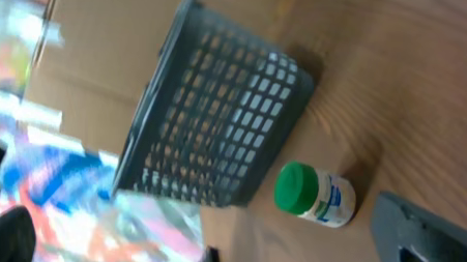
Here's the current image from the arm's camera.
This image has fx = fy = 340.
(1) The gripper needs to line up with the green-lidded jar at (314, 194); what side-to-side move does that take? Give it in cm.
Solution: 14.3 cm to the right
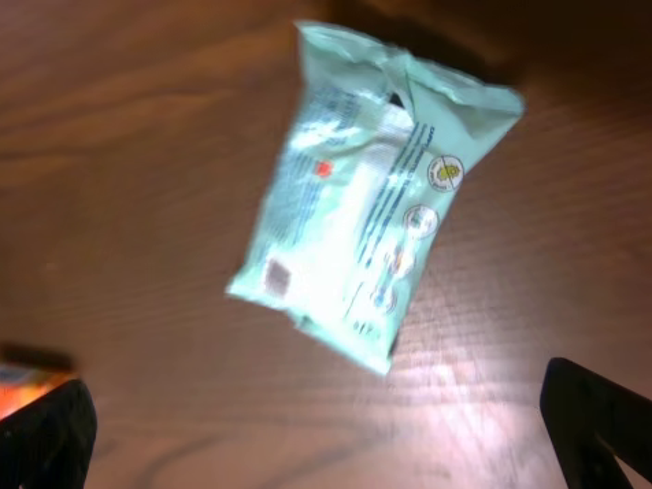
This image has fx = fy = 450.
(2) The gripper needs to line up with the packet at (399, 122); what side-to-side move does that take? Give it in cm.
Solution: 3.3 cm to the right
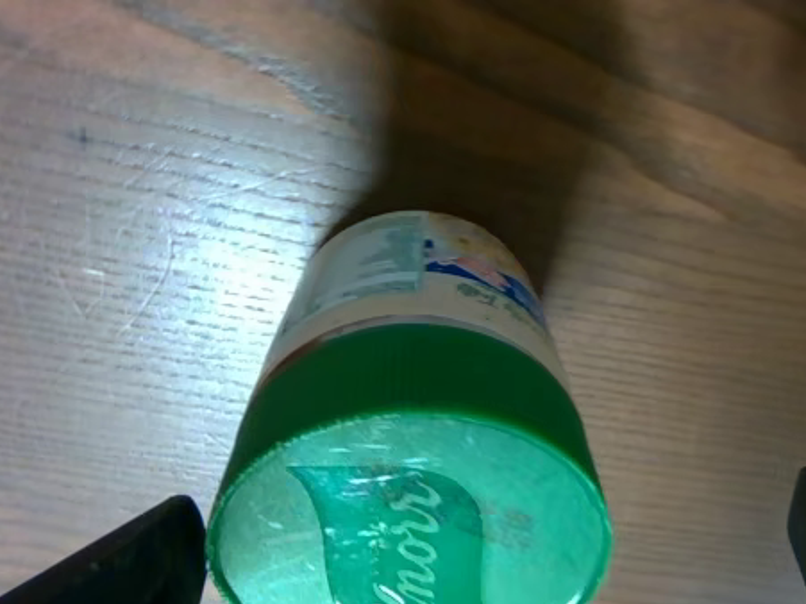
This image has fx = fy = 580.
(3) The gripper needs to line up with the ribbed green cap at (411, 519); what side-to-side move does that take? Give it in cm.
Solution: 1.0 cm to the left
